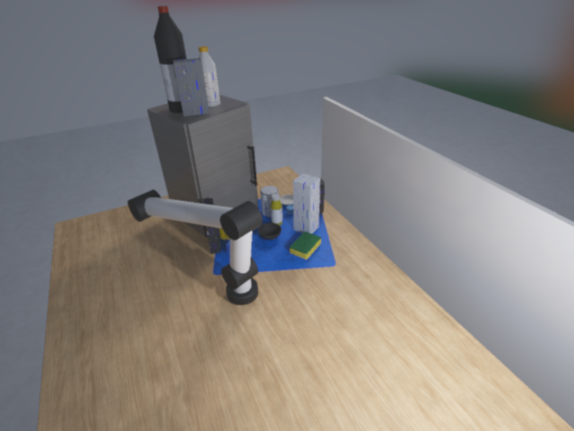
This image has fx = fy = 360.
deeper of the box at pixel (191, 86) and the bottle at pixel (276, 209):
The bottle.
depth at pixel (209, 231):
125 centimeters.
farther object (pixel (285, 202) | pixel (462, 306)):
Pixel (285, 202).
